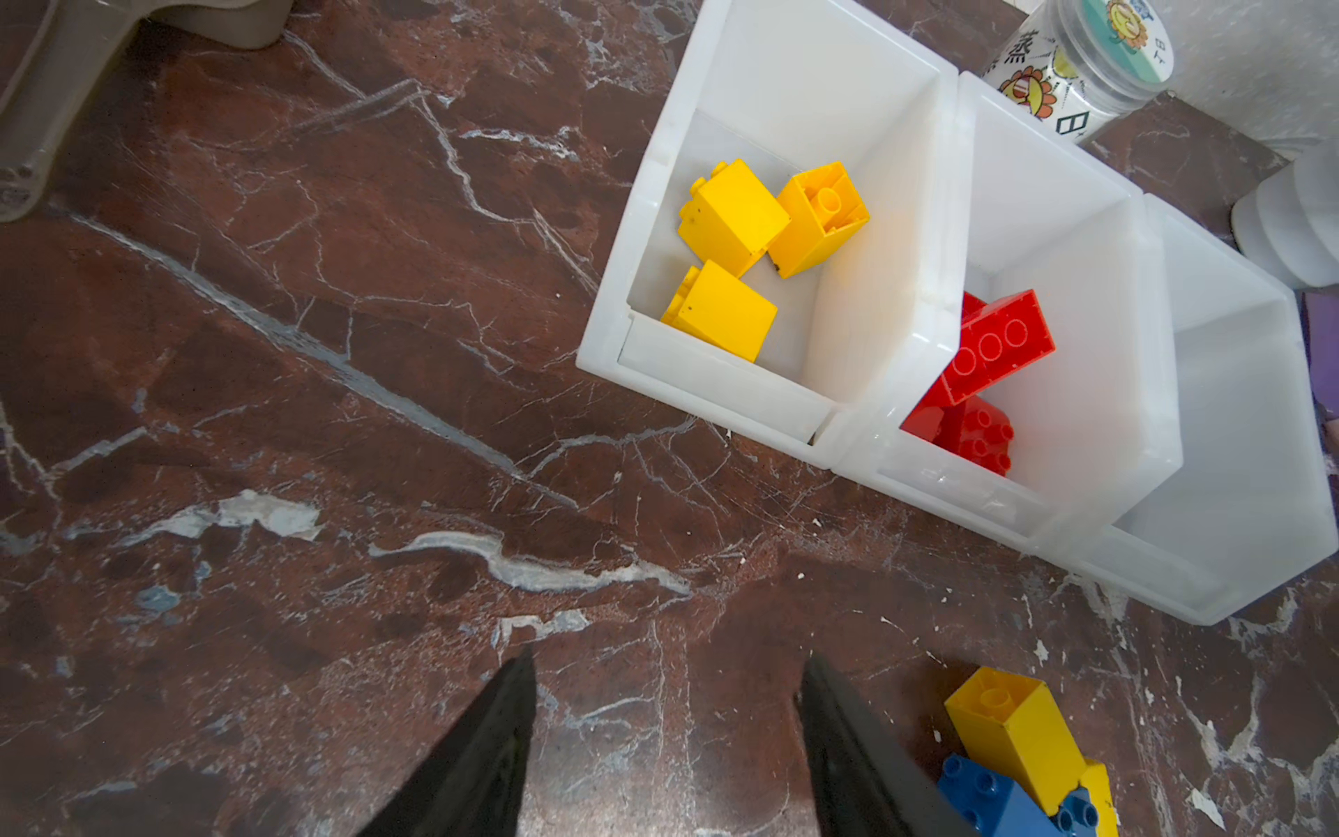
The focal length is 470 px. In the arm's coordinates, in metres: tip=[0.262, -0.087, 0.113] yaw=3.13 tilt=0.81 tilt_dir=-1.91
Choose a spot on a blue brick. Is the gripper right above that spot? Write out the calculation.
Blue brick: pixel (987, 797)
Where the gripper would land: (584, 624)
Error right in the image ≈ 0.169 m
Error up in the image ≈ -0.068 m
Image right, in the arm's axes = (cos(yaw), sin(yaw)) = (cos(3.13), sin(3.13)) = (-1.000, 0.012)
Image up, in the arm's axes = (-sin(yaw), cos(yaw)) = (-0.012, -1.000)
Move = error right * image right + error up * image up = 0.169 * (-1.000, 0.012) + (-0.068) * (-0.012, -1.000) = (-0.168, 0.070) m
New position = tip + move = (0.262, -0.087) + (-0.168, 0.070) = (0.094, -0.017) m
Length of the move = sqrt((-0.168)^2 + 0.070^2) = 0.182 m
Lined up (within 0.02 m)? 0.182 >= 0.02, so no
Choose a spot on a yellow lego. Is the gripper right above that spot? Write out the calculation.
Yellow lego: pixel (732, 216)
Where the gripper would land: (584, 624)
Error right in the image ≈ 0.055 m
Error up in the image ≈ 0.167 m
Image right, in the arm's axes = (cos(yaw), sin(yaw)) = (cos(3.13), sin(3.13)) = (-1.000, 0.012)
Image up, in the arm's axes = (-sin(yaw), cos(yaw)) = (-0.012, -1.000)
Move = error right * image right + error up * image up = 0.055 * (-1.000, 0.012) + 0.167 * (-0.012, -1.000) = (-0.057, -0.166) m
New position = tip + move = (0.262, -0.087) + (-0.057, -0.166) = (0.205, -0.253) m
Length of the move = sqrt((-0.057)^2 + (-0.166)^2) = 0.176 m
Lined up (within 0.02 m)? 0.176 >= 0.02, so no
